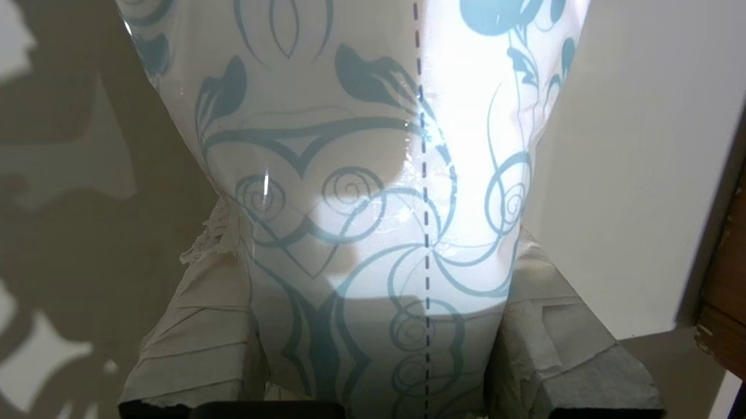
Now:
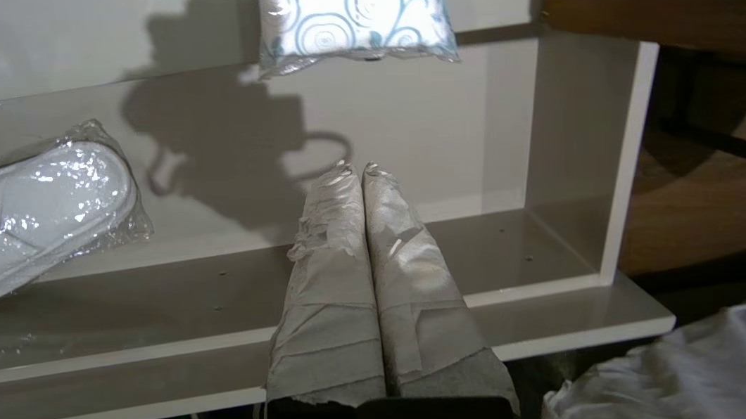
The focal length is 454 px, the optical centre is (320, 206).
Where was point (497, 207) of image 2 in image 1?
hidden
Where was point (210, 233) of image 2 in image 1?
out of view
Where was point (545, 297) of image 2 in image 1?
out of view
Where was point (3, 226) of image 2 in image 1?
out of view
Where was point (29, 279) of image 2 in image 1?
out of view
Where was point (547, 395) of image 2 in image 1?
out of view
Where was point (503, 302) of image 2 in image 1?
out of view
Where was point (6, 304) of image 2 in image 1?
out of view
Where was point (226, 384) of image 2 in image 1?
out of view
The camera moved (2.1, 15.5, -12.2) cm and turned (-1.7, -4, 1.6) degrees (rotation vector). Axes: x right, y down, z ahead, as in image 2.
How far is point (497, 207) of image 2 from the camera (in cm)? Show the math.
Same point in image 1: hidden, so can't triangulate
Depth ≈ 57.2 cm
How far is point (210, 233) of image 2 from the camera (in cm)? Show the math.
Same point in image 1: out of view, so can't triangulate
Depth ≈ 54.3 cm
